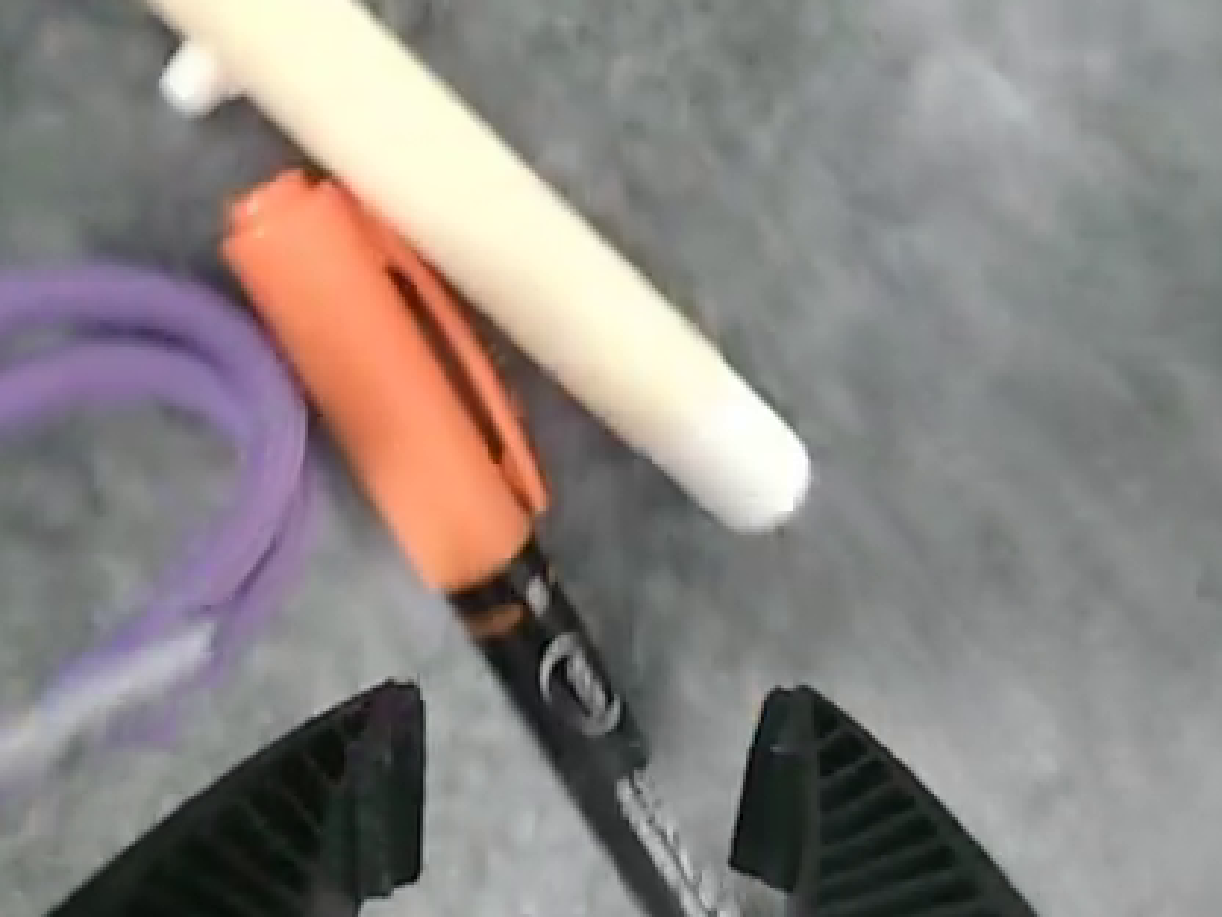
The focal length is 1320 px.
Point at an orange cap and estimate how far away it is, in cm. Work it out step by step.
Pixel: (383, 351)
Edge pixels: (279, 179), (511, 561)
Size in pixels = sqrt((511 - 279)^2 + (561 - 179)^2) = 447 px
Physical size: about 4.3 cm
Distance = focal length * physical size / size in pixels = 1320 * 4.3 / 447 = 12.7 cm
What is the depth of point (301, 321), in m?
0.125
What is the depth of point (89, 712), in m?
0.143
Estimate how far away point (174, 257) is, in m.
0.127
